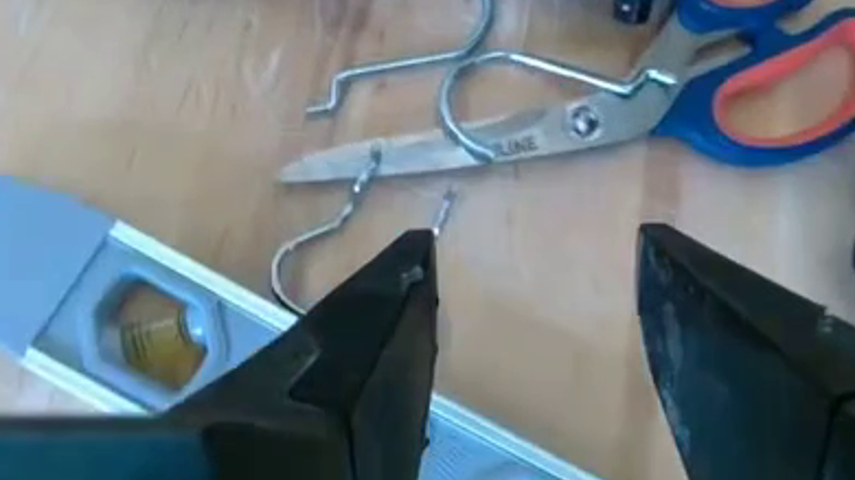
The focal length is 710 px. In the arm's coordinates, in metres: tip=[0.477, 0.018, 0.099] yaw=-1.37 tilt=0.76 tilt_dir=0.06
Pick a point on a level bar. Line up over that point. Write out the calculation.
Level bar: at (139, 312)
Spot straight below the gripper: (455, 343)
Offset right in the picture ≈ -0.082 m
Offset up in the picture ≈ 0.004 m
Picture right, in the arm's axes = (cos(yaw), sin(yaw)) = (cos(-1.37), sin(-1.37)) = (0.199, -0.980)
Picture up, in the arm's axes = (-sin(yaw), cos(yaw)) = (0.980, 0.199)
Move = offset right * picture right + offset up * picture up = -0.082 * (0.199, -0.980) + 0.004 * (0.980, 0.199) = (-0.012, 0.081) m
New position = tip + move = (0.477, 0.018) + (-0.012, 0.081) = (0.465, 0.099) m
Length of the move = sqrt((-0.012)^2 + 0.081^2) = 0.082 m
Lined up to begin with (within 0.02 m)? 0.082 >= 0.02, so no
